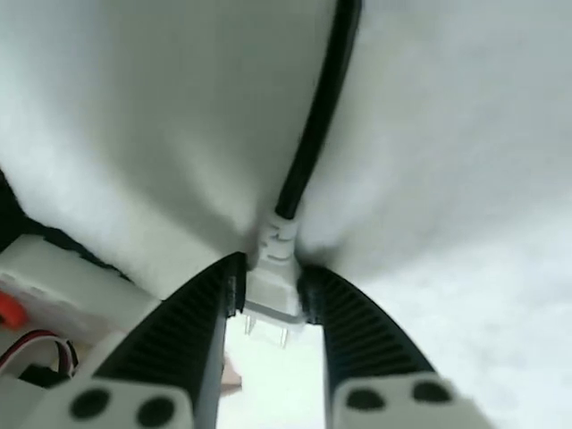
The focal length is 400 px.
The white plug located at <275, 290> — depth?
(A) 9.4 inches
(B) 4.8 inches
(B) 4.8 inches

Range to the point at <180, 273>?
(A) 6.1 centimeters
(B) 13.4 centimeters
(B) 13.4 centimeters

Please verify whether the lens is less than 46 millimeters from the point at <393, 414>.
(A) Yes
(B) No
(B) No

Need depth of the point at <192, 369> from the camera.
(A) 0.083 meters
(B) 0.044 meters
(A) 0.083 meters

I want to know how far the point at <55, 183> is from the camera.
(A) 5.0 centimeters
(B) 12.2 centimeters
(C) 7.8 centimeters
(B) 12.2 centimeters

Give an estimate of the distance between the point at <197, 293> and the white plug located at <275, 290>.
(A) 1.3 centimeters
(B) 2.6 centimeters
(B) 2.6 centimeters

